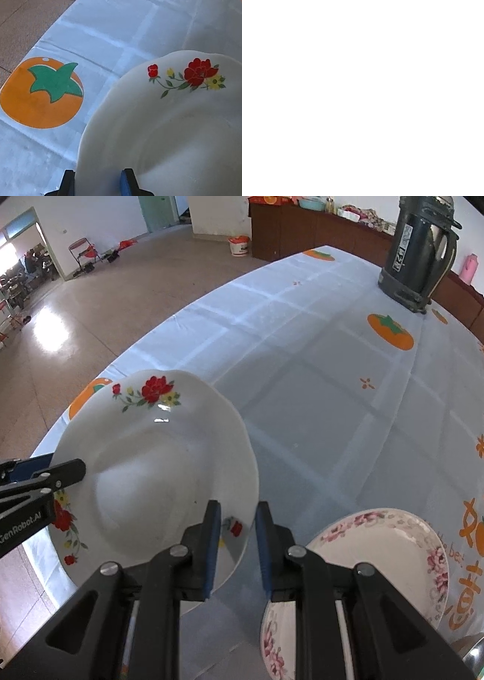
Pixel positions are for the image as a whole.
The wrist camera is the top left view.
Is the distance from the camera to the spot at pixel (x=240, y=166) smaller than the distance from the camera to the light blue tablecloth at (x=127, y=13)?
yes

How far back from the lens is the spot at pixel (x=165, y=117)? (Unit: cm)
14.8 cm

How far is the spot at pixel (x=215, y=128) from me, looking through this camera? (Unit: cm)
15.3 cm

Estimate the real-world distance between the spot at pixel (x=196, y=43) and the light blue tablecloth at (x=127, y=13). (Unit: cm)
9.7 cm

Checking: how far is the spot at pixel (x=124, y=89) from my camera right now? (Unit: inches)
5.2 in

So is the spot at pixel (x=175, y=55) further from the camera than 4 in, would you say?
yes

